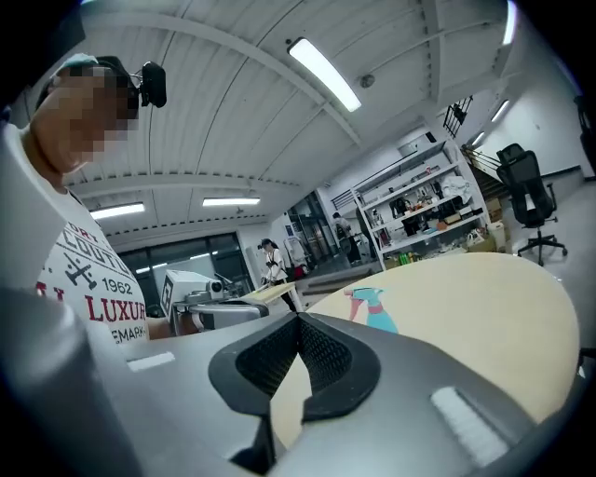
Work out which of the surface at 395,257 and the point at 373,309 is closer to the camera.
the point at 373,309
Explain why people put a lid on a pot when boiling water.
A lid traps heat and steam, so the water boils faster and uses less energy.
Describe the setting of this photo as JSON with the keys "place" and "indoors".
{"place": "workshop or lab space", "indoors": true}
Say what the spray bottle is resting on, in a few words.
On the round table
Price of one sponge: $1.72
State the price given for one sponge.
One sponge costs $1.72.
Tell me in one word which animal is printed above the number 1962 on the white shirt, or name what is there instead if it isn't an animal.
Cross
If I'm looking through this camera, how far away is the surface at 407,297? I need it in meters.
0.46 m or so.
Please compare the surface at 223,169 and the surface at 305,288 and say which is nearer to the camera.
The surface at 223,169 is the nearer one.
